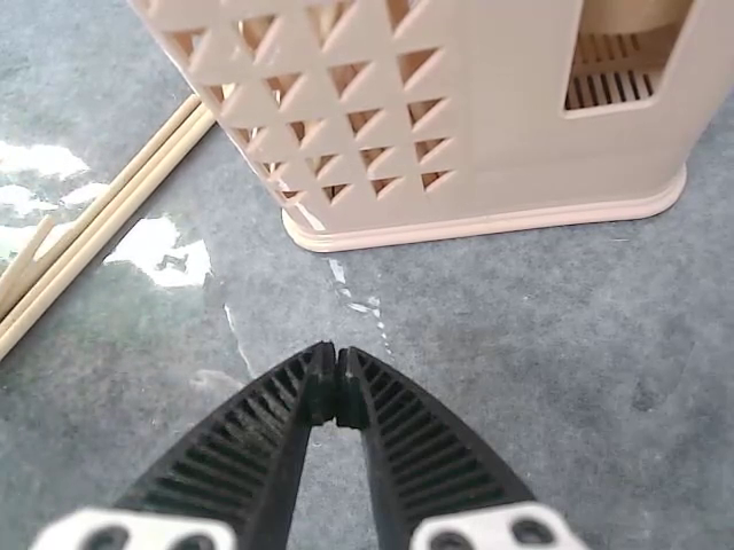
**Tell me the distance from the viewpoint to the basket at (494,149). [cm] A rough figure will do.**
~15 cm

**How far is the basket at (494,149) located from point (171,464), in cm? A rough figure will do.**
~11 cm

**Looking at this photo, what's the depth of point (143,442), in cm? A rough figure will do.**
~18 cm

